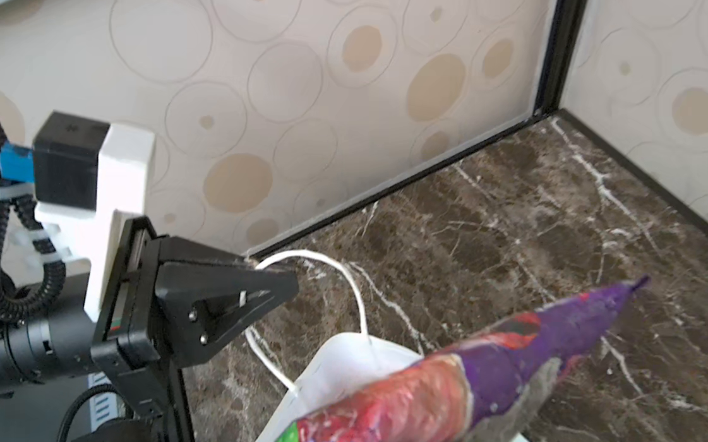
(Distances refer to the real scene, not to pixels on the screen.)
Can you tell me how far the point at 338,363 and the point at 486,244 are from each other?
0.388m

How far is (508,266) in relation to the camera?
1.958ft

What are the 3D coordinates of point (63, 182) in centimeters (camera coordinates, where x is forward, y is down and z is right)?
(17.5, -1.5, -12.5)

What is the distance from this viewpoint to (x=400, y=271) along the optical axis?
24.22 inches

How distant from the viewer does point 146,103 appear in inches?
19.63

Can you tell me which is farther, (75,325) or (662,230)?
(662,230)

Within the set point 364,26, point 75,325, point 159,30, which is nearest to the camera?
point 75,325

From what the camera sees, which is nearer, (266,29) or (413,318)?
(266,29)

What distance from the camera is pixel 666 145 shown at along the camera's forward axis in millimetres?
636

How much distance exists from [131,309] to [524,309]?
0.486 m

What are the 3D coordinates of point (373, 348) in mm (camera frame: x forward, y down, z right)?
(289, 83, 13)

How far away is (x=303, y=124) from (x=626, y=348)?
48.8cm

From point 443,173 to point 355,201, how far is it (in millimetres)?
155

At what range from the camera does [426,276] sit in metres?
0.603

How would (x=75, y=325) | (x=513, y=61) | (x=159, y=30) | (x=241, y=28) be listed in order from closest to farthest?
(x=75, y=325) → (x=159, y=30) → (x=241, y=28) → (x=513, y=61)

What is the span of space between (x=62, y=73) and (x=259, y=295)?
1.180 ft

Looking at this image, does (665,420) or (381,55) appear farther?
(381,55)

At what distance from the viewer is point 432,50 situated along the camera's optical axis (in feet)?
2.093

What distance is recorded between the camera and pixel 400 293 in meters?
0.593

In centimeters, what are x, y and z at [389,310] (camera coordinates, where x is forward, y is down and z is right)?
(58.1, 11.6, 4.8)

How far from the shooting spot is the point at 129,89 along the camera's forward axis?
48.1 cm

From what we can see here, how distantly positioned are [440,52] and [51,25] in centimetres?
48.7

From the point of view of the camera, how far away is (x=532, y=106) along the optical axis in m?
0.819
